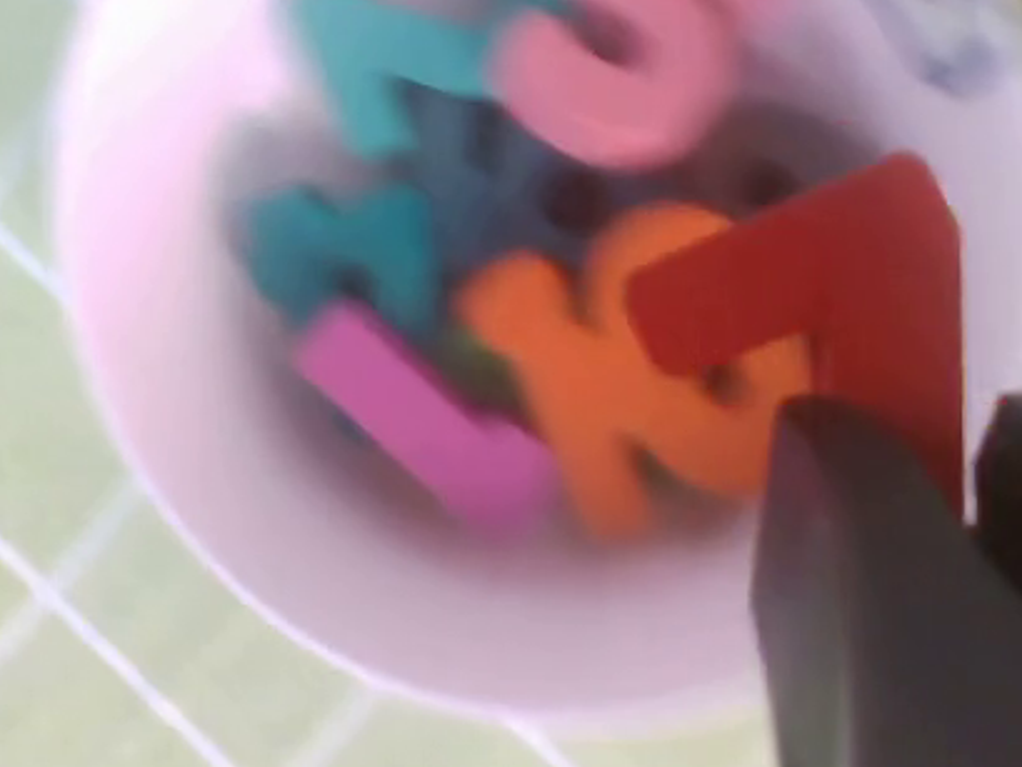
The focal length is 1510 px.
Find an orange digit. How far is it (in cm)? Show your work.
Location: (630, 405)
Endpoints: (591, 260), (734, 497)
Size in the image = √((734 - 591)² + (497 - 260)²) = 277 px
Actual size ≈ 3.7 cm
Distance = focal length × actual size / size in the image = 1510 × 3.7 / 277 = 20.2 cm
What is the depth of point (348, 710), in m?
0.24
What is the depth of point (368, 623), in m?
0.20
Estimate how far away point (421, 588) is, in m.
0.21
